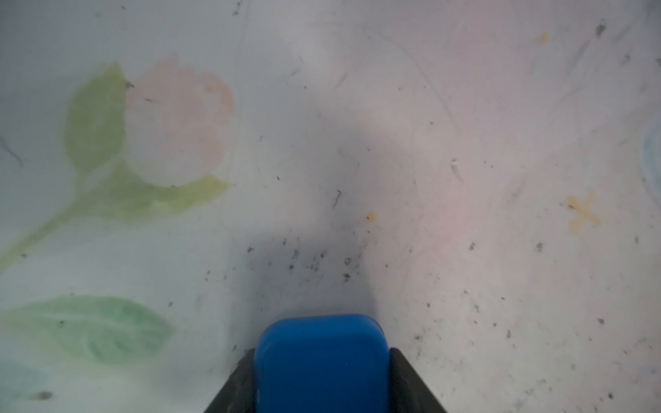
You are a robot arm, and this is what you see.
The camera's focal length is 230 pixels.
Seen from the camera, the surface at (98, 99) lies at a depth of 82 millimeters.
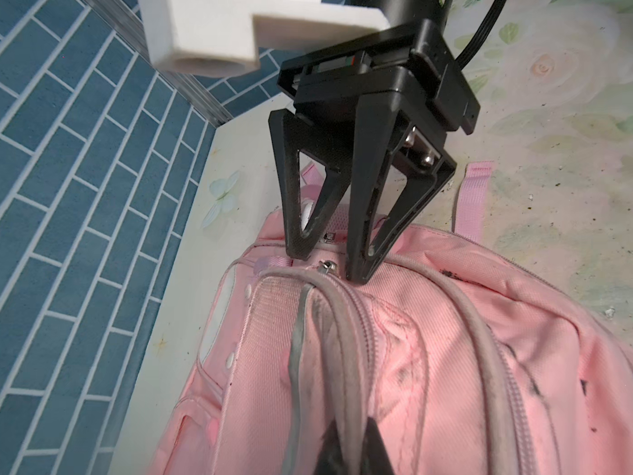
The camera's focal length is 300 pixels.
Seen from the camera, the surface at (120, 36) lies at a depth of 605 millimeters.
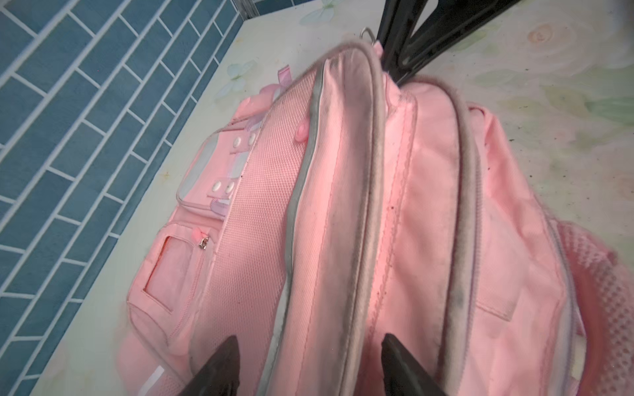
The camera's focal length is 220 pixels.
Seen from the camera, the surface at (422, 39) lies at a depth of 125 millimeters.
